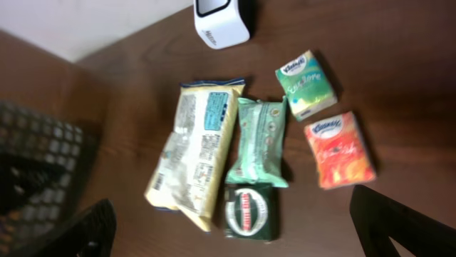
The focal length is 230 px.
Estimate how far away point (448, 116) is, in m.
0.219
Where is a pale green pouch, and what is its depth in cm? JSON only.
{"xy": [255, 168], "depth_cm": 27.9}
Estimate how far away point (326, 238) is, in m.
0.247
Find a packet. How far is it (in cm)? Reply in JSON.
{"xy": [182, 188], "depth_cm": 32.5}
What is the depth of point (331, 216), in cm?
25.0
